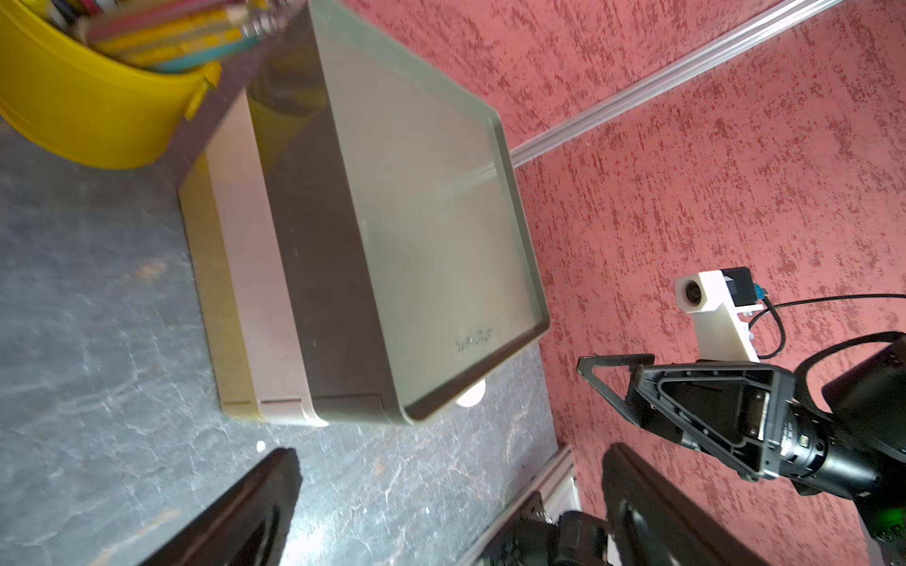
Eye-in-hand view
What's the planar correction from the current tool axis to the yellow cup at (83, 108) (millimeters)? Leave out the unit. Positive means right and up. -220, 88
Distance from the jaw tips to the yellow cup at (83, 108) along the approach axis (millimeters)? Leave out the unit. 150
